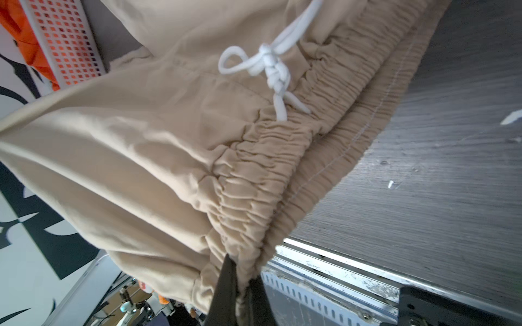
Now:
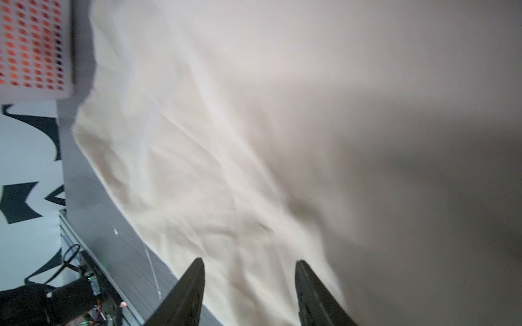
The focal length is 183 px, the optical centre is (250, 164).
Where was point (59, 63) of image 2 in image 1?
[93, 59]
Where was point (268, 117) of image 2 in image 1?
out of view
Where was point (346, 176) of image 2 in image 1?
out of view
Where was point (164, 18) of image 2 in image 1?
out of view
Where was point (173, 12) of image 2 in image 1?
out of view
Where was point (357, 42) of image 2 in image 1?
out of view
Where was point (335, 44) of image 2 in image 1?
out of view
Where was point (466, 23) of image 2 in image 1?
out of view
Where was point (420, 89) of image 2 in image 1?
out of view
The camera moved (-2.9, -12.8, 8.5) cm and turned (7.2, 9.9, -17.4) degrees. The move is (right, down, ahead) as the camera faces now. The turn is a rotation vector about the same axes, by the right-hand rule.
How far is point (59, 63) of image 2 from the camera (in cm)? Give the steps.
Same point in image 1: (93, 59)
Lens distortion: small, but non-square pixels can throw off triangulation
Depth by eye ≈ 32.9 cm
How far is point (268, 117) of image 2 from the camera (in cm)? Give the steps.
Same point in image 1: out of view, so can't triangulate
Depth by eye ≈ 12.8 cm
